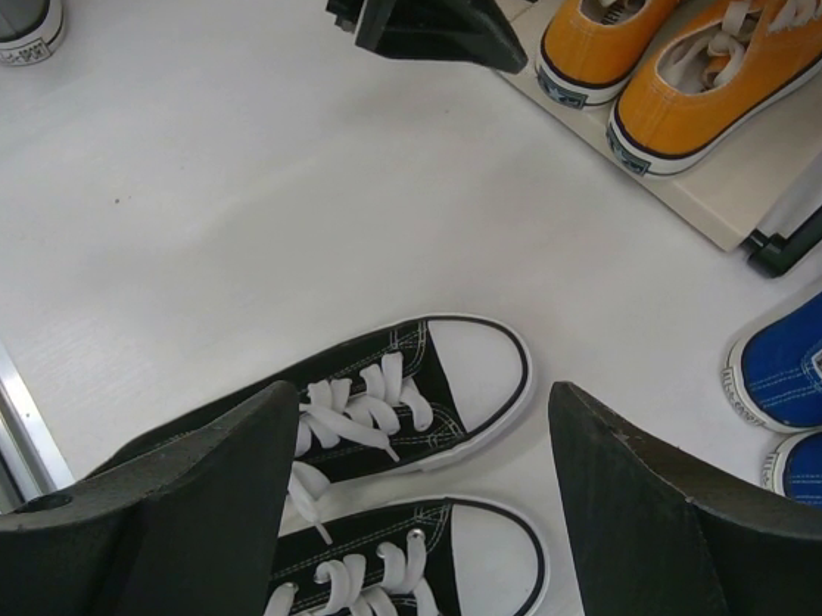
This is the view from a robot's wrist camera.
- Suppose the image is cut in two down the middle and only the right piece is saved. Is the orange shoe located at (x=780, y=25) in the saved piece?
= yes
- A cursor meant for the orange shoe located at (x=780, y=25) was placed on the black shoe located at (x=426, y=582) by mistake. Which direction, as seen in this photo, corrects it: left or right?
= right
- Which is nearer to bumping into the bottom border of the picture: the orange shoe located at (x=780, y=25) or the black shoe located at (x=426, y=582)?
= the black shoe
